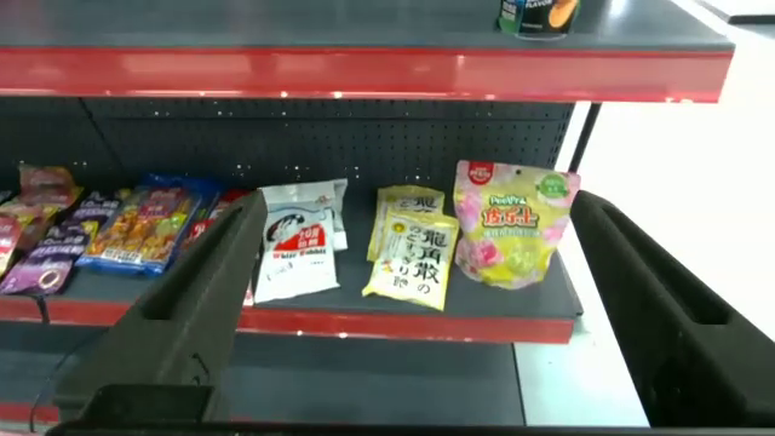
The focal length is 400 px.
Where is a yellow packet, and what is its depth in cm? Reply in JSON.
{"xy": [409, 273], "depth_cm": 65.5}
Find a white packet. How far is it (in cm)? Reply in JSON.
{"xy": [297, 273], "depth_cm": 65.9}
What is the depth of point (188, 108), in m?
0.722
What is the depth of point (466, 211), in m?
0.605
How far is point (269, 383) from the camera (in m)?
0.959
